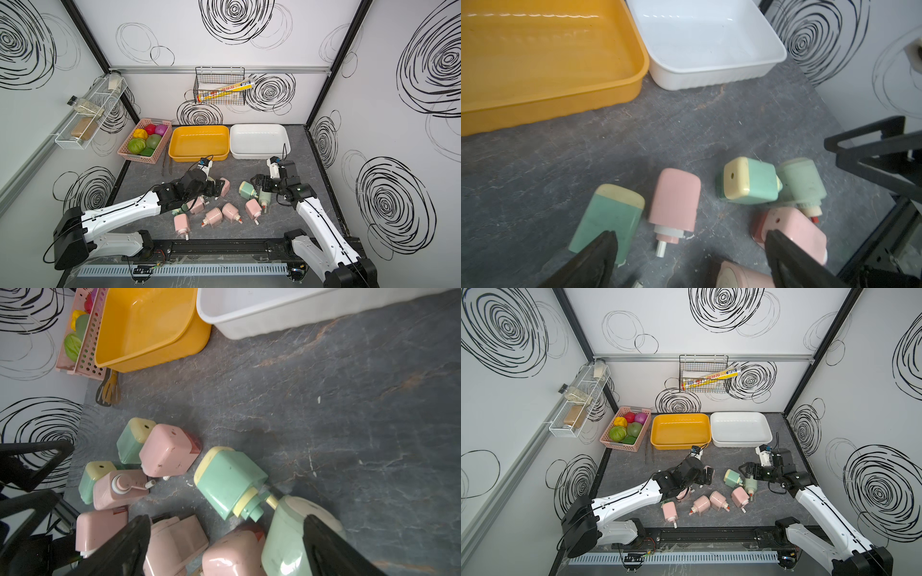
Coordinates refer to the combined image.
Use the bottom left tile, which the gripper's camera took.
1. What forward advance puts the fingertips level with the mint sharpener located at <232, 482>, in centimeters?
6.8cm
